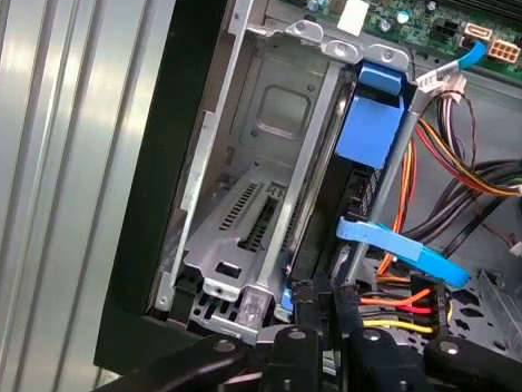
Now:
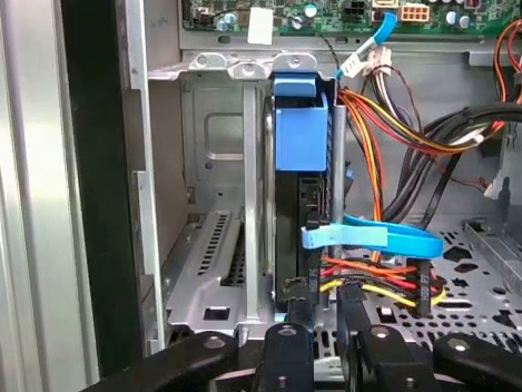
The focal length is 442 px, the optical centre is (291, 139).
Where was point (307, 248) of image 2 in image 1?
[339, 238]
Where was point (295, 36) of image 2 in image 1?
[379, 37]
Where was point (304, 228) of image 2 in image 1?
[342, 217]
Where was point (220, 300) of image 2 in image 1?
[235, 259]
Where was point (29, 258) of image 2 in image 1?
[63, 164]
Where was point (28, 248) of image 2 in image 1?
[65, 154]
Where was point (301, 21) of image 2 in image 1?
[389, 25]
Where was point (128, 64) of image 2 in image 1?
[233, 8]
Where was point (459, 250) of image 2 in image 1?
[468, 294]
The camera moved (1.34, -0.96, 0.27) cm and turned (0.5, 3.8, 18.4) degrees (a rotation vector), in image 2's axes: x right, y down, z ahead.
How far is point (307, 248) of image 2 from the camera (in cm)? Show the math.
Same point in image 1: (339, 238)
Lens distortion: small
With the camera's turn undone = (339, 238) rotated by (-0.5, -3.8, -18.4) degrees = (339, 226)
Shift in x = 339 − 307 = 32 px
Pixels from centre = 339 − 291 = 48 px
Depth = (focal length × move right − pixels from centre × move ahead) ÷ shift = (442 × 1.34 − 48 × 0.27) ÷ 32 = (592.28 − 12.96) ÷ 32 = 579.32 ÷ 32 = 18.1 cm
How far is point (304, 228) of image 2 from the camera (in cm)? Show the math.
Same point in image 1: (342, 217)
Lens distortion: small
With the camera's turn undone = (342, 217) rotated by (-0.5, -3.8, -18.4) degrees = (335, 205)
Shift in x = 335 − 304 = 31 px
Pixels from centre = 335 − 291 = 44 px
Depth = (focal length × move right − pixels from centre × move ahead) ÷ shift = (442 × 1.34 − 44 × 0.27) ÷ 31 = (592.28 − 11.88) ÷ 31 = 580.4 ÷ 31 = 18.7 cm
